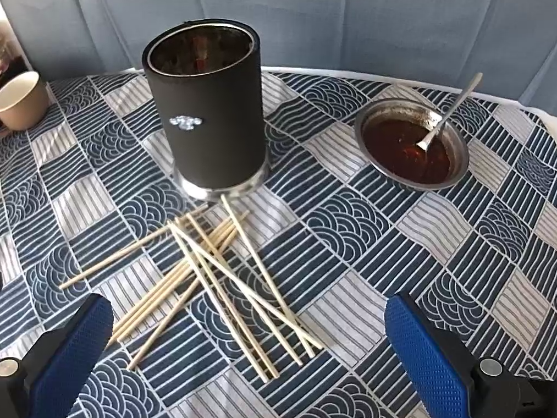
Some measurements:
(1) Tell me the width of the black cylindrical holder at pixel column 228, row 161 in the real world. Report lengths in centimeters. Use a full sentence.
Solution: Side to side, the width of the black cylindrical holder at pixel column 228, row 161 is about 9.5 cm.
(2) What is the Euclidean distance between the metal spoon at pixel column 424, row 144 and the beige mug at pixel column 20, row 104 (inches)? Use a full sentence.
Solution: As the crow flies, the metal spoon at pixel column 424, row 144 to the beige mug at pixel column 20, row 104 is 22.9 in.
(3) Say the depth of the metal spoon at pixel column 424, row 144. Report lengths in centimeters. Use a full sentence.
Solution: From the viewpoint of this photo, the metal spoon at pixel column 424, row 144 is 37.2 cm away.
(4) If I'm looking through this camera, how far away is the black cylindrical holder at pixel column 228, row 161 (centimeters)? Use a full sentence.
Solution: The distance between the lens and the black cylindrical holder at pixel column 228, row 161 is 33.3 cm.
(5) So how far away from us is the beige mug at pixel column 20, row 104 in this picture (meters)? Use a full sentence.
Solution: Looking through the camera, the beige mug at pixel column 20, row 104 is about 0.429 m away.
